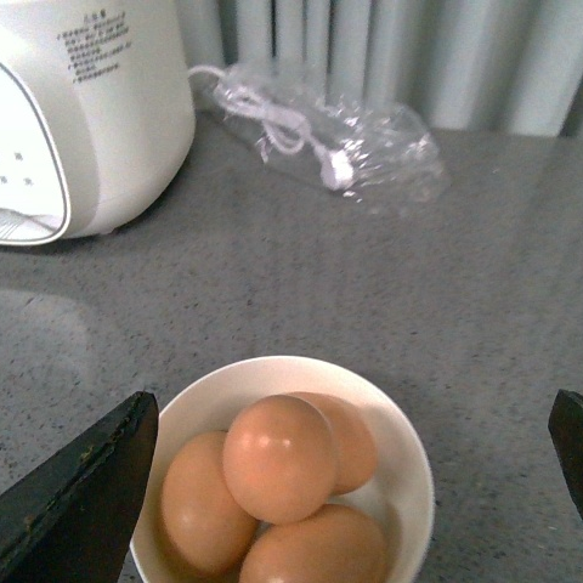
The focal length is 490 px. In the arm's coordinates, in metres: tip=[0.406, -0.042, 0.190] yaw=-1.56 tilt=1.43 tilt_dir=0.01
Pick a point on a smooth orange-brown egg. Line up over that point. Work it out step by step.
Smooth orange-brown egg: pixel (278, 458)
Where the gripper would land: below the picture
Error right in the picture ≈ -0.017 m
Error up in the picture ≈ 0.027 m
Picture right, in the arm's axes = (cos(yaw), sin(yaw)) = (cos(-1.56), sin(-1.56)) = (0.011, -1.000)
Picture up, in the arm's axes = (-sin(yaw), cos(yaw)) = (1.000, 0.011)
Move = error right · picture right + error up · picture up = -0.017 · (0.011, -1.000) + 0.027 · (1.000, 0.011) = (0.027, 0.017) m
New position = tip + move = (0.406, -0.042) + (0.027, 0.017) = (0.433, -0.025) m
Distance to move = √(0.027² + 0.017²) = 0.032 m
Lined up to begin with (within 0.02 m)? 0.032 ≥ 0.02, so no
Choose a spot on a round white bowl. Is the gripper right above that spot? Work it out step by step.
Round white bowl: pixel (414, 474)
Where the gripper would land: below the picture
Error right in the picture ≈ 0.036 m
Error up in the picture ≈ 0.044 m
Picture right, in the arm's axes = (cos(yaw), sin(yaw)) = (cos(-1.56), sin(-1.56)) = (0.011, -1.000)
Picture up, in the arm's axes = (-sin(yaw), cos(yaw)) = (1.000, 0.011)
Move = error right · picture right + error up · picture up = 0.036 · (0.011, -1.000) + 0.044 · (1.000, 0.011) = (0.044, -0.036) m
New position = tip + move = (0.406, -0.042) + (0.044, -0.036) = (0.450, -0.078) m
Distance to move = √(0.044² + (-0.036)²) = 0.057 m
Lined up (within 0.02 m)? 0.057 ≥ 0.02, so no
